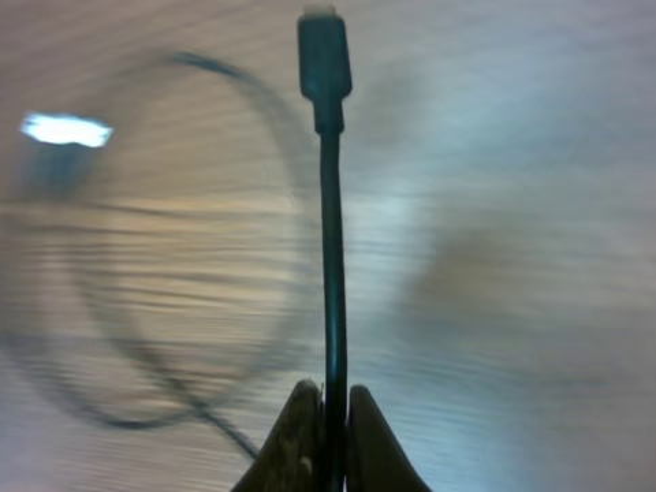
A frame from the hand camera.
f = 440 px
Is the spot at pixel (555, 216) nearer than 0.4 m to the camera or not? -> Yep
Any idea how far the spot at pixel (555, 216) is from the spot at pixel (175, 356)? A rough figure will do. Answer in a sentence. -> The Euclidean distance from the spot at pixel (555, 216) to the spot at pixel (175, 356) measures 0.19 m.
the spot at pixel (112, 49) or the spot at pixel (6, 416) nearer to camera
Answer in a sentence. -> Of the spot at pixel (112, 49) and the spot at pixel (6, 416), the camera is closer to the spot at pixel (112, 49).
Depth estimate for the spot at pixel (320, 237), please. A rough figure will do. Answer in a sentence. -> The distance between the lens and the spot at pixel (320, 237) is 0.21 m.
